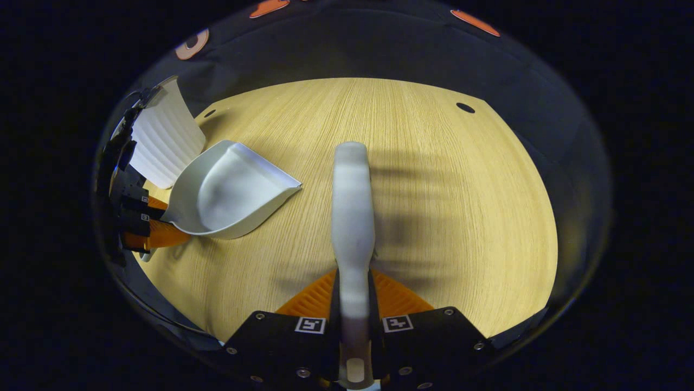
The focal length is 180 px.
**Tell me if the spot at pixel (354, 291) is nearer to the camera than 0.06 m. Answer yes or no.**
No.

**What is the distance between the camera and the spot at pixel (327, 328), in metres? No need to be exact.**
0.07 m.

**The spot at pixel (262, 133) vs the spot at pixel (463, 174): is the first one nearer the camera? Answer yes or no.**
No.

**Tell me: the spot at pixel (278, 298) or the spot at pixel (418, 210), which is nearer the camera?**
The spot at pixel (278, 298).

**depth from camera for the spot at pixel (314, 175)
In metres, please. No need to be exact.**
0.20 m.

**What's the as-the-crow-flies distance from the spot at pixel (278, 298) to the spot at pixel (418, 210), in metres? No need to be exact.**
0.17 m.

**How far apart are the spot at pixel (327, 328) and the spot at pixel (354, 291) in real space, point to point, in metres? No need to be exact.**
0.04 m.

**Work out how far the spot at pixel (314, 175) is from the spot at pixel (262, 133). In metres, please. No need to be exact.**
0.15 m.

